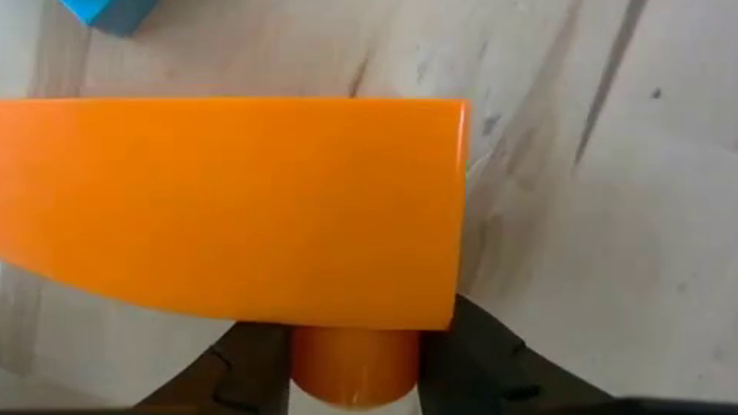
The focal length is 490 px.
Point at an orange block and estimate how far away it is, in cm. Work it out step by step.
Position in the image: (245, 209)
Opposite edges: (179, 99), (179, 312)
Apparent size = 312 − 99 = 213 px
Actual size ≈ 3.5 cm
Distance = focal length × actual size ÷ apparent size = 490 × 3.5 ÷ 213 = 8.1 cm
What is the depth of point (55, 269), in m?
0.09
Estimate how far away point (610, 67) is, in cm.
11.1
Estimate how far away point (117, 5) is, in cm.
9.9
